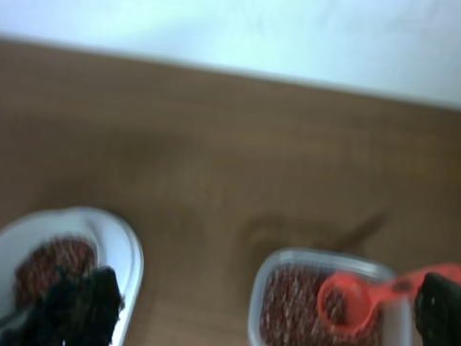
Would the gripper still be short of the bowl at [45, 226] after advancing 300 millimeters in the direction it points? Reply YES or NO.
NO.
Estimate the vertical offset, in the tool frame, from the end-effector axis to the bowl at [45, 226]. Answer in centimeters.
Down: 13 centimeters.
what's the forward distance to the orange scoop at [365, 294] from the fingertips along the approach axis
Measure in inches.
Roughly 7 inches.
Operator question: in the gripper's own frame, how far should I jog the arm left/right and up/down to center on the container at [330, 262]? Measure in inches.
Right: 3 inches, then down: 7 inches.
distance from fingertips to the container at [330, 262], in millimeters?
Roughly 273 millimeters.
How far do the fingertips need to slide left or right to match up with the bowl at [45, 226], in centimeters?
Left: 26 centimeters.
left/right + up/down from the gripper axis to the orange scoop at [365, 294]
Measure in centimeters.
Right: 10 centimeters, then down: 20 centimeters.
